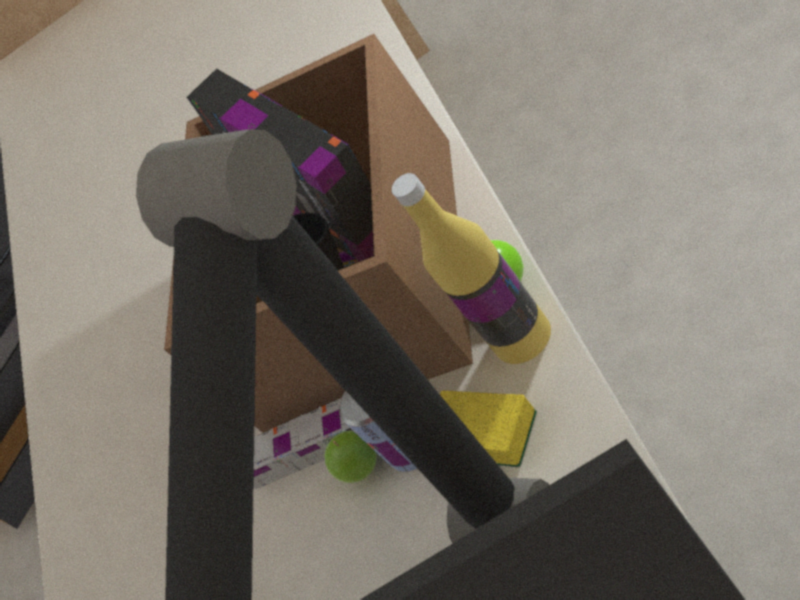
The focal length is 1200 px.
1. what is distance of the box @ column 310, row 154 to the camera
4.6 feet
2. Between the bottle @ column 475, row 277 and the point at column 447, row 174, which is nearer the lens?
the bottle @ column 475, row 277
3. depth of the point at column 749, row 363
6.5 feet
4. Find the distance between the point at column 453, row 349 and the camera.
4.7 feet
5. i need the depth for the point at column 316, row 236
4.8 feet
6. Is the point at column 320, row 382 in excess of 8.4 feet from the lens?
no
